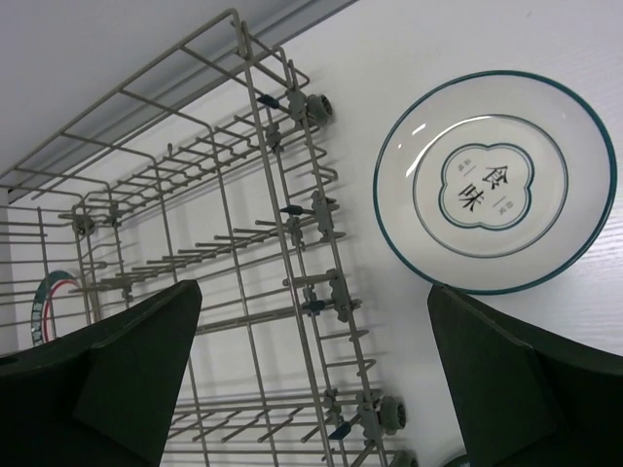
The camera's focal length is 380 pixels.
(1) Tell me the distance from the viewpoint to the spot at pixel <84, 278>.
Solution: 62.9 cm
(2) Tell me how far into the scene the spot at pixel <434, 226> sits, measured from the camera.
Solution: 37.8 cm
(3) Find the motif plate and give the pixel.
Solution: <497, 180>
